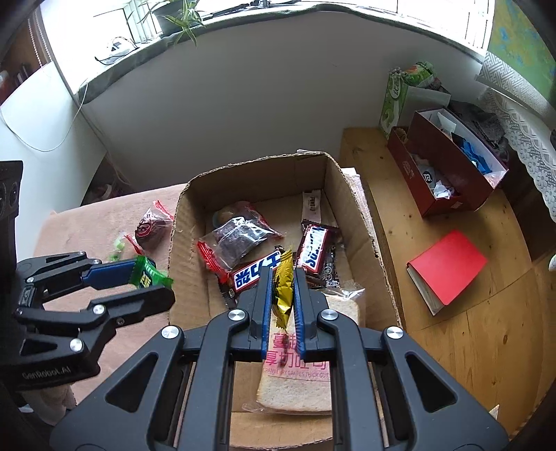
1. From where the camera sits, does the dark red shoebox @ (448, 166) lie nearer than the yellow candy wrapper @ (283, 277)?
no
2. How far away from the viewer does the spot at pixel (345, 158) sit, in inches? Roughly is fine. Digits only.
30
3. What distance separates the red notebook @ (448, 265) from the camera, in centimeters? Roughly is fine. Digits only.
39
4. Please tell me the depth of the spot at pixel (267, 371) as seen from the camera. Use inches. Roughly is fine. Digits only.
6
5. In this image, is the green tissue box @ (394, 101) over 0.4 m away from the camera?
yes
